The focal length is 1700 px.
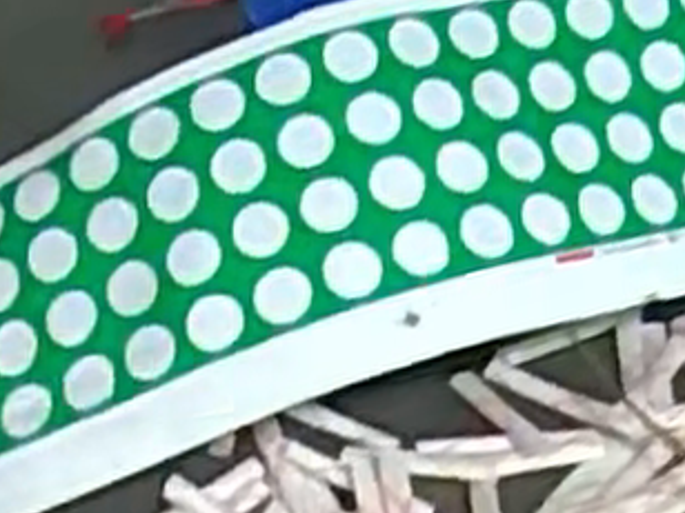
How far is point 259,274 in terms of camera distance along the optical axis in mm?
307

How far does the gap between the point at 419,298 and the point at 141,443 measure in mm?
55

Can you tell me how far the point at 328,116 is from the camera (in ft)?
1.034

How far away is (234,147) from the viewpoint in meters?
0.313

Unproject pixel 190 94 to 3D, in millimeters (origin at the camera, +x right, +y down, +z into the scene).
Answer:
(-29, -30, 320)

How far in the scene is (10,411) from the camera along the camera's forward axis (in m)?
0.313

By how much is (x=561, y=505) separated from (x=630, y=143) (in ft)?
0.236

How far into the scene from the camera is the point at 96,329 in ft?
1.023

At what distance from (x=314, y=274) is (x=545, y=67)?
6.6 centimetres

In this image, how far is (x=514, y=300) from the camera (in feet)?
1.015

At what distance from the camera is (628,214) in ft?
1.070

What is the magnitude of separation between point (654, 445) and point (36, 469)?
4.55 inches

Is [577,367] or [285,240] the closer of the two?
[285,240]

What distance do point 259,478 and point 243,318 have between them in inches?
1.41

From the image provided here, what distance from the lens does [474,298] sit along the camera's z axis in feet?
1.005

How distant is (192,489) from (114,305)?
0.037 meters

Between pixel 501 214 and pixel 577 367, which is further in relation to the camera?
pixel 577 367

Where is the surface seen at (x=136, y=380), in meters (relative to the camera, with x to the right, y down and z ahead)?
(-0.037, 0.022, 0.308)

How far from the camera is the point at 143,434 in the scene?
0.304 m

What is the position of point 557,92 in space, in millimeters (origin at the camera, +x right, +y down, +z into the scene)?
(42, -32, 328)
